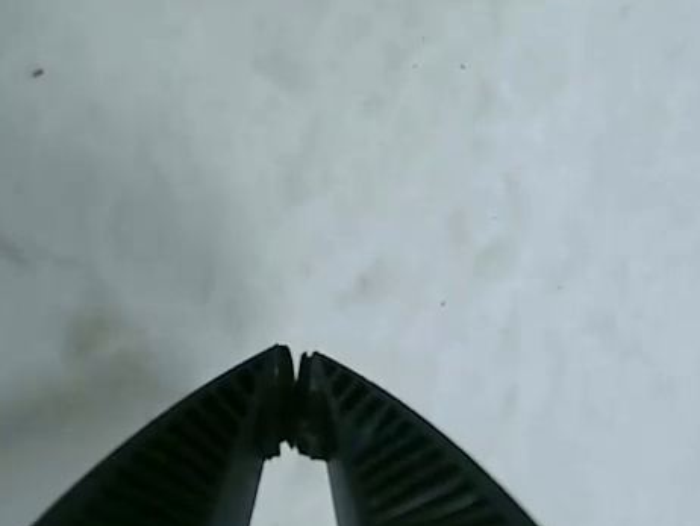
From the lens, point (670, 299) is about 22.0 cm away.
From the lens, point (647, 256) is about 21.6 cm away.
From the lens, point (359, 85) is about 17.5 cm away.
From the lens, point (168, 203) is about 15.5 cm away.
From the lens, point (503, 81) is about 19.4 cm away.
